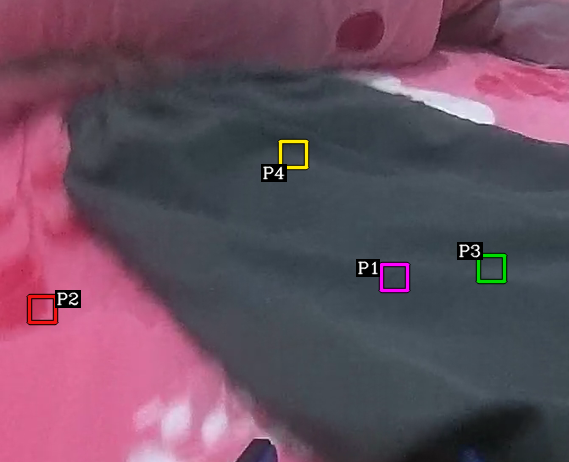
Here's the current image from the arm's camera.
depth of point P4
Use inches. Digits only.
14.7
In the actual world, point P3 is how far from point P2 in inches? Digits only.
8.3
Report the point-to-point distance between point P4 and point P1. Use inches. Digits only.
5.5
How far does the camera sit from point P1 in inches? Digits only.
10.1
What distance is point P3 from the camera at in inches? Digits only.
10.6
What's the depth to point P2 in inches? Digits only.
11.4
